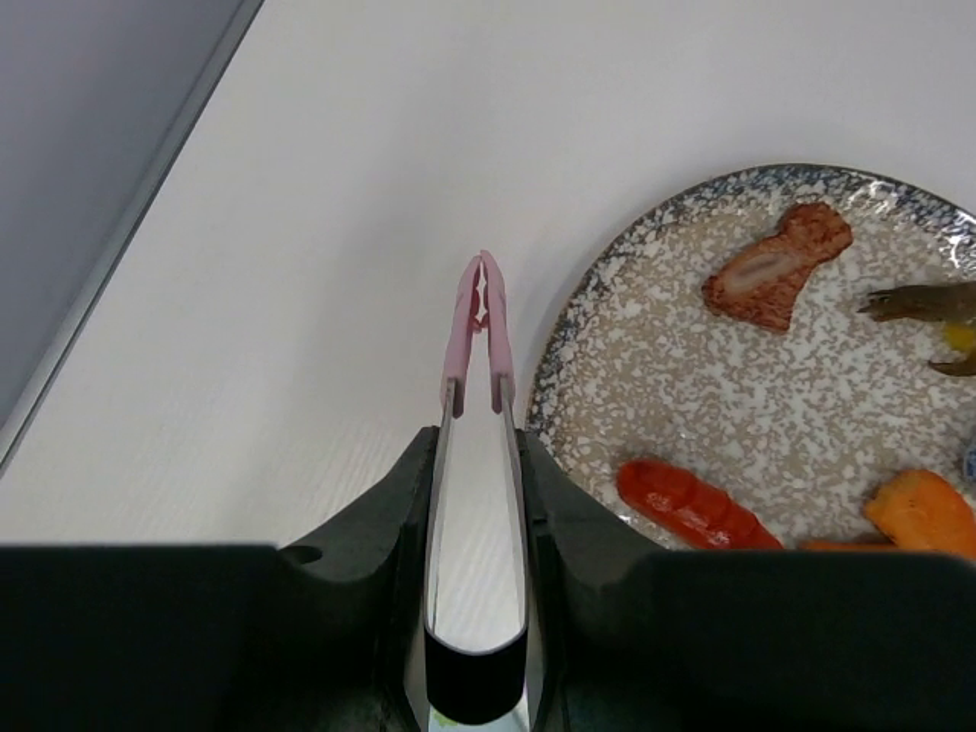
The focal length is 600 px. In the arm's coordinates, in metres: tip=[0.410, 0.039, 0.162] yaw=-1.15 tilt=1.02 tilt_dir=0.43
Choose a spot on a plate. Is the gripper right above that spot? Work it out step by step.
Plate: at (798, 420)
Spot straight below the gripper: (486, 457)
Offset right in the picture ~ 0.152 m
Offset up in the picture ~ 0.020 m
Picture right, in the arm's axes = (cos(yaw), sin(yaw)) = (cos(-1.15), sin(-1.15)) = (0.408, -0.913)
Picture up, in the arm's axes = (-sin(yaw), cos(yaw)) = (0.913, 0.408)
Move = offset right * picture right + offset up * picture up = 0.152 * (0.408, -0.913) + 0.020 * (0.913, 0.408) = (0.080, -0.131) m
Goal = tip + move = (0.410, 0.039) + (0.080, -0.131) = (0.490, -0.092) m
Distance to move = sqrt(0.080**2 + (-0.131)**2) = 0.153 m
Lined up (within 0.02 m)? 0.153 >= 0.02, so no
